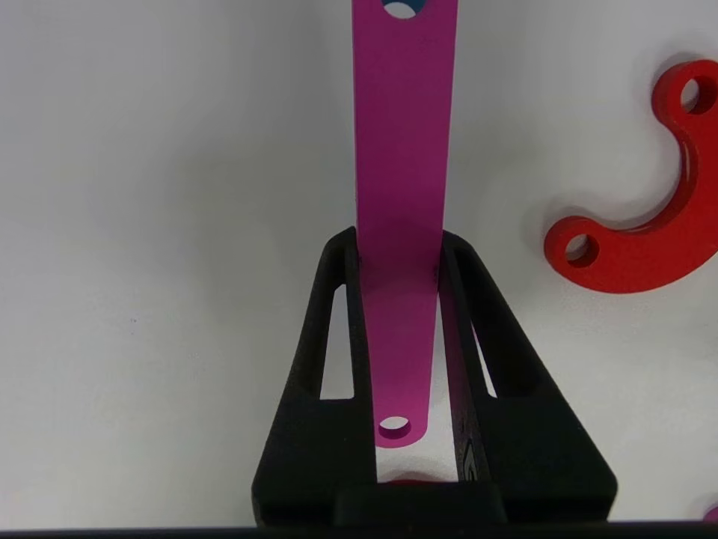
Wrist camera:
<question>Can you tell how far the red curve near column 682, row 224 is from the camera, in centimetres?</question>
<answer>13.9</answer>
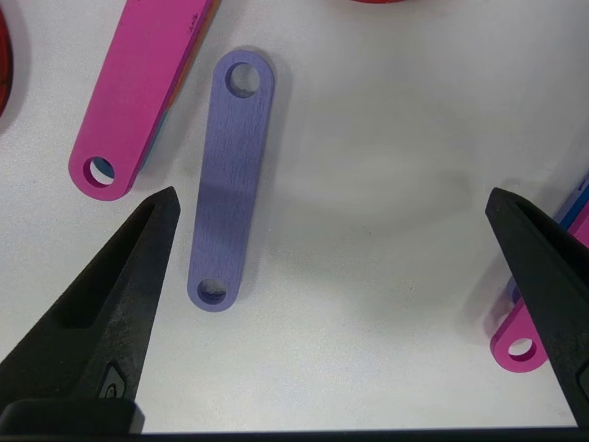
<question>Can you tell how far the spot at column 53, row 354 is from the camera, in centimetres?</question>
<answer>7.0</answer>
